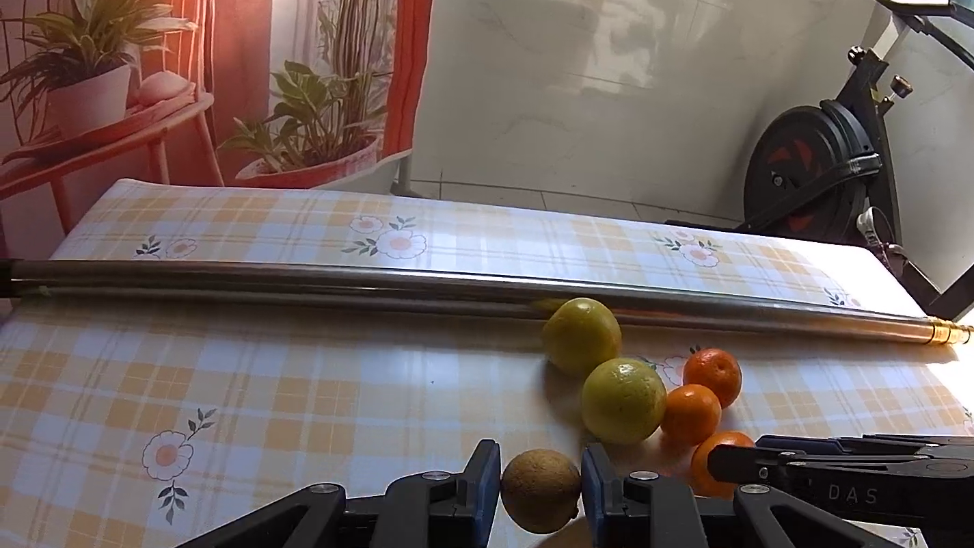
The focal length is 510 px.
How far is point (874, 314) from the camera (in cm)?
40.8
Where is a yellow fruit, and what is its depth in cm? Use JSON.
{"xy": [582, 334], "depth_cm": 29.5}
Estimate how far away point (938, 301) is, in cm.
77.7
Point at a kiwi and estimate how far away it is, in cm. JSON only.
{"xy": [540, 482], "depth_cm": 13.0}
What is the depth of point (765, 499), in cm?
8.9
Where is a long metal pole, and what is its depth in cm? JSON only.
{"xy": [188, 281], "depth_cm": 27.7}
